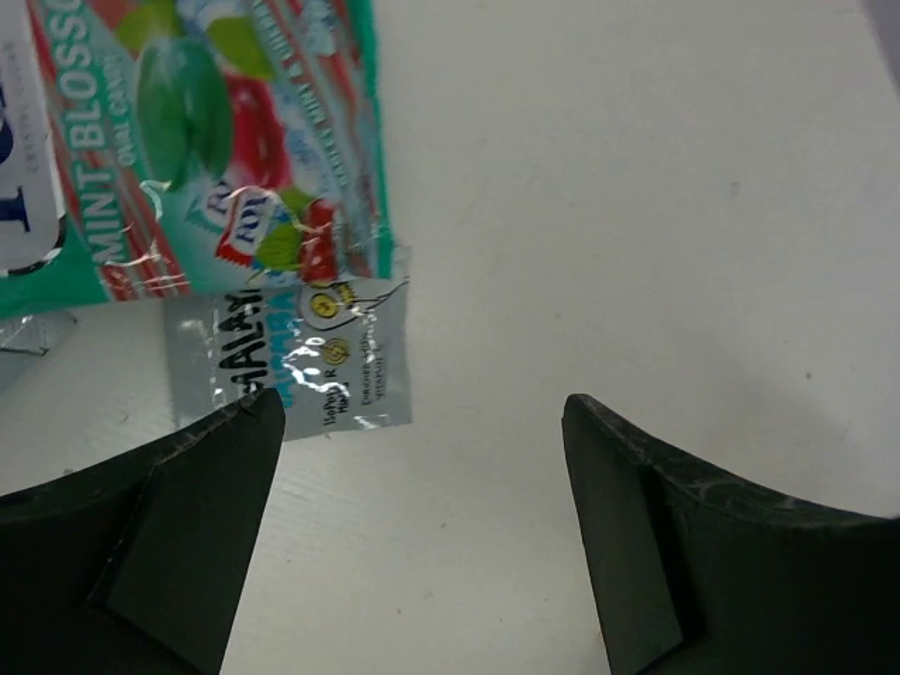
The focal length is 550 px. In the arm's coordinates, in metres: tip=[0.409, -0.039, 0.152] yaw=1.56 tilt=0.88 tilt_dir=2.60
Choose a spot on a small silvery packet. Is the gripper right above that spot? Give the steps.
Small silvery packet: at (296, 359)
Spot straight below the gripper: (291, 345)
Gap right in the picture ≈ 0.002 m
Gap up in the picture ≈ -0.007 m
Picture right, in the arm's axes = (cos(yaw), sin(yaw)) = (cos(1.56), sin(1.56)) = (0.011, 1.000)
Picture up, in the arm's axes = (-sin(yaw), cos(yaw)) = (-1.000, 0.011)
Move = gap right · picture right + gap up · picture up = 0.002 · (0.011, 1.000) + (-0.007) · (-1.000, 0.011) = (0.007, 0.002) m
New position = tip + move = (0.409, -0.039) + (0.007, 0.002) = (0.416, -0.037) m
Distance to move = √(0.007² + 0.002²) = 0.007 m
Lined up (within 0.02 m)? 0.007 < 0.02, so yes
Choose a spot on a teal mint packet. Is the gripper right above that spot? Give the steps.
Teal mint packet: at (197, 141)
Spot straight below the gripper: (291, 345)
Gap right in the picture ≈ -0.040 m
Gap up in the picture ≈ 0.080 m
Picture right, in the arm's axes = (cos(yaw), sin(yaw)) = (cos(1.56), sin(1.56)) = (0.011, 1.000)
Picture up, in the arm's axes = (-sin(yaw), cos(yaw)) = (-1.000, 0.011)
Move = gap right · picture right + gap up · picture up = -0.040 · (0.011, 1.000) + 0.080 · (-1.000, 0.011) = (-0.080, -0.039) m
New position = tip + move = (0.409, -0.039) + (-0.080, -0.039) = (0.329, -0.078) m
Distance to move = √((-0.080)² + (-0.039)²) = 0.089 m
Lined up (within 0.02 m)? 0.089 ≥ 0.02, so no
